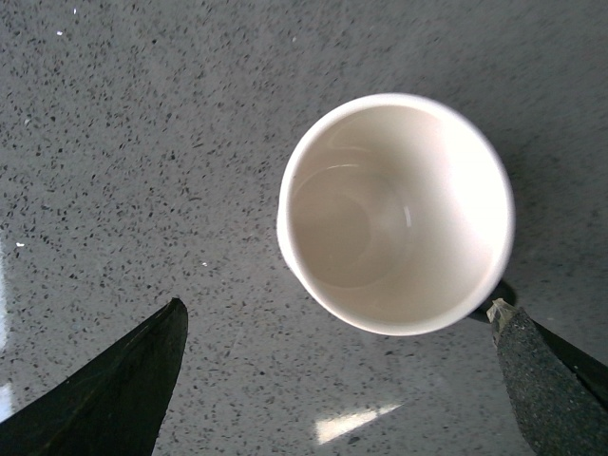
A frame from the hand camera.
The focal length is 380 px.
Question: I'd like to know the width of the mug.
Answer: about 9.4cm

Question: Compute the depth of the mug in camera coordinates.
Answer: about 23.1cm

